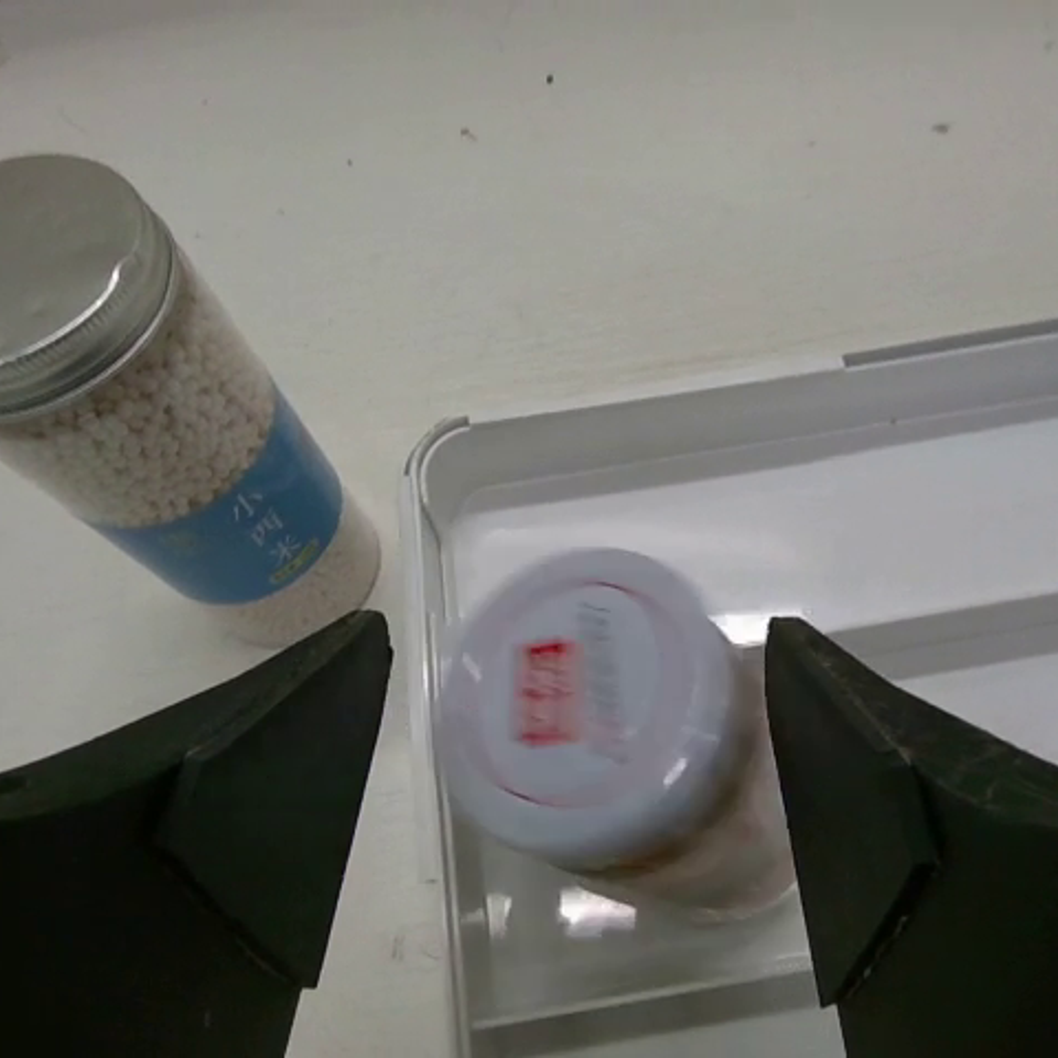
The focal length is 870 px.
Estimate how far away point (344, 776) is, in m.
0.128
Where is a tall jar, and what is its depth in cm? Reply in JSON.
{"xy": [73, 340], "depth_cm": 15.7}
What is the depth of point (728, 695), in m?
0.138
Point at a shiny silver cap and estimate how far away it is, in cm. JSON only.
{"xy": [42, 258], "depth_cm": 16.4}
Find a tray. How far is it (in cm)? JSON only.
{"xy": [1019, 512], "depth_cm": 28.3}
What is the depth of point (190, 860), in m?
0.082
